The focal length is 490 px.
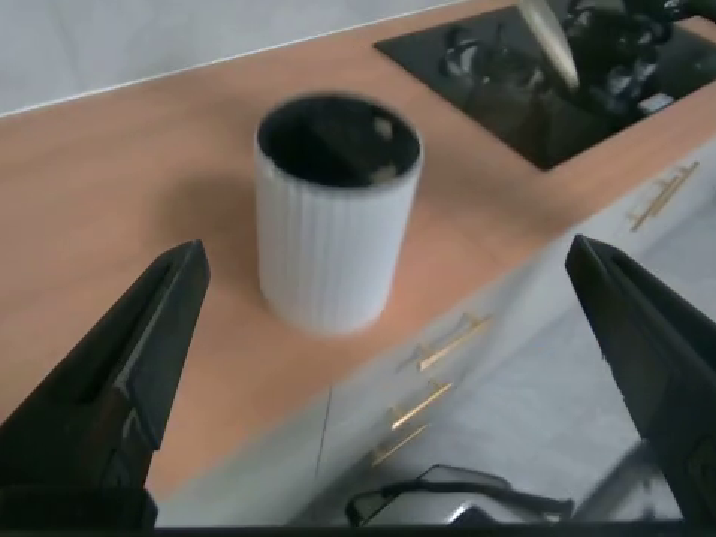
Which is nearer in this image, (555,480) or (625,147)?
(625,147)

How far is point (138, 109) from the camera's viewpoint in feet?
2.449

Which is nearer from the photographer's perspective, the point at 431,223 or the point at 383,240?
the point at 383,240

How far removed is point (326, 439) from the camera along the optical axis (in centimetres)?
64.9

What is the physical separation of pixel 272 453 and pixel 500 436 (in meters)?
0.971

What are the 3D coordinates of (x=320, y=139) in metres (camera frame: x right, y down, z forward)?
(-0.033, -0.112, 0.428)

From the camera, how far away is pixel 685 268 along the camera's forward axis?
5.617 ft

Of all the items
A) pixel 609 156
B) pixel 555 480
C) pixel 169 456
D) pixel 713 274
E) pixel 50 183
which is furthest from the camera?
pixel 713 274

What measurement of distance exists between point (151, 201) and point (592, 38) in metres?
1.004

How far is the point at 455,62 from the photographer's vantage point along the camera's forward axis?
933mm

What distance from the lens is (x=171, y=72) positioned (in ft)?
2.633

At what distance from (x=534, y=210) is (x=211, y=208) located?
0.447 metres

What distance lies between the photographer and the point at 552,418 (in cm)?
138.3

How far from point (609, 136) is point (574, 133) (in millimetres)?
66

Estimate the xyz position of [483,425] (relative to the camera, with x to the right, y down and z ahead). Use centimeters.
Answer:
(34.4, 43.2, 133.4)

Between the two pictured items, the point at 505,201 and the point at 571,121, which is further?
the point at 571,121

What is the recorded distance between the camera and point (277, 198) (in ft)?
1.288

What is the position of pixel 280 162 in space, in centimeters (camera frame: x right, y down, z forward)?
(-6.5, -8.8, 40.6)

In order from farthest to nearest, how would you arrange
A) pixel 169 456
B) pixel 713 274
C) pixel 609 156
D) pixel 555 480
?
pixel 713 274
pixel 555 480
pixel 609 156
pixel 169 456

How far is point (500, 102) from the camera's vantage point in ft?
2.833

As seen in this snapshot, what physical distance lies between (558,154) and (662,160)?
19.4 cm

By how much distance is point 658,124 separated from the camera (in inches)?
34.97

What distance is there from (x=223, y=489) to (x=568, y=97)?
0.858m
